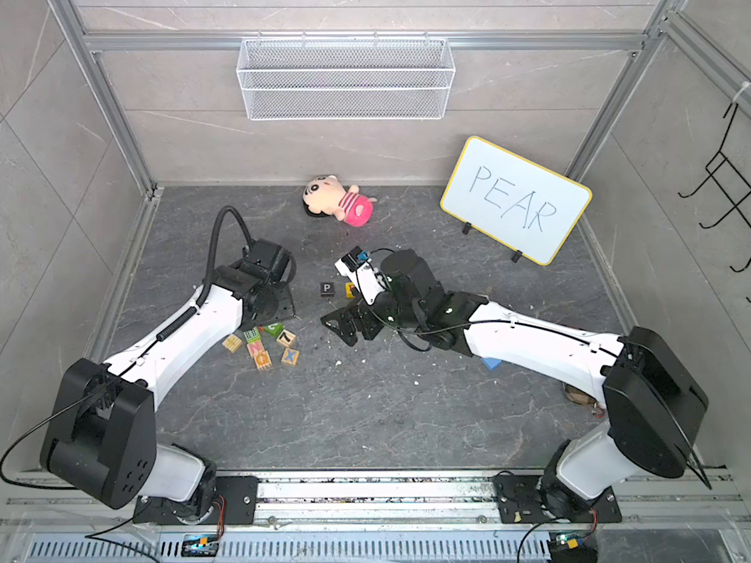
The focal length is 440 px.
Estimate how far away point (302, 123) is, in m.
1.11
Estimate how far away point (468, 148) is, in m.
1.07
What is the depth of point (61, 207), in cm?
90.3
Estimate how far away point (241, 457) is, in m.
0.80
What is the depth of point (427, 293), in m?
0.65
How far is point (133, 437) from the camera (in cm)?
42.1
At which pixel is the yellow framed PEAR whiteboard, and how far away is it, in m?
(536, 212), 1.019 m
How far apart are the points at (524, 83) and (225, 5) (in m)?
0.69
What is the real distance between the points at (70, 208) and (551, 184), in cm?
103.3
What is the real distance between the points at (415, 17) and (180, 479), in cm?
91.4
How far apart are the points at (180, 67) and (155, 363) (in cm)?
74.4
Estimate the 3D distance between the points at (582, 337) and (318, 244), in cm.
68.9
